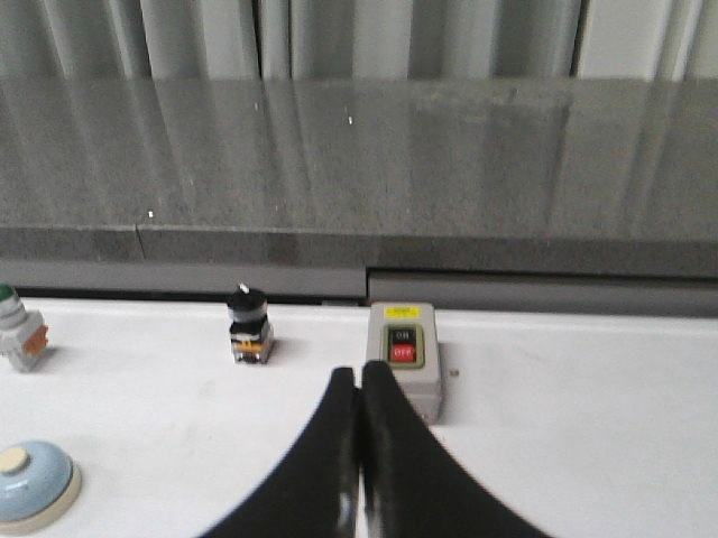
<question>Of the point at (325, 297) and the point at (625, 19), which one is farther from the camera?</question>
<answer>point at (625, 19)</answer>
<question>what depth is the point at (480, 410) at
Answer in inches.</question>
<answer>17.8</answer>
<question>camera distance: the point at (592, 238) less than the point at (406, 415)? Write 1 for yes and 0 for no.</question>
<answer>0</answer>
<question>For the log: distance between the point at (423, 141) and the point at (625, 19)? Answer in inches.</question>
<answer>20.9</answer>
